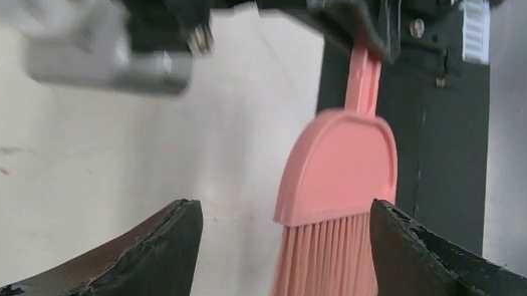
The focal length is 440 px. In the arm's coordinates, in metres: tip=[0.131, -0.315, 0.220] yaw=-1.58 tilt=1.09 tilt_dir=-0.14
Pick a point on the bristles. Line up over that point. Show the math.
Bristles: at (323, 278)
Going straight down, the gripper lands at: (271, 218)
Offset right in the picture ≈ 0.030 m
Offset up in the picture ≈ -0.027 m
Picture right, in the arm's axes = (cos(yaw), sin(yaw)) = (cos(-1.58), sin(-1.58)) = (-0.009, -1.000)
Picture up, in the arm's axes = (-sin(yaw), cos(yaw)) = (1.000, -0.009)
Move = offset right * picture right + offset up * picture up = 0.030 * (-0.009, -1.000) + (-0.027) * (1.000, -0.009) = (-0.027, -0.030) m
Target = tip + move = (0.131, -0.315) + (-0.027, -0.030) = (0.104, -0.345) m
Length of the move = sqrt((-0.027)^2 + (-0.030)^2) = 0.040 m
Lined up before moving (within 0.02 m)? 0.040 >= 0.02, so no
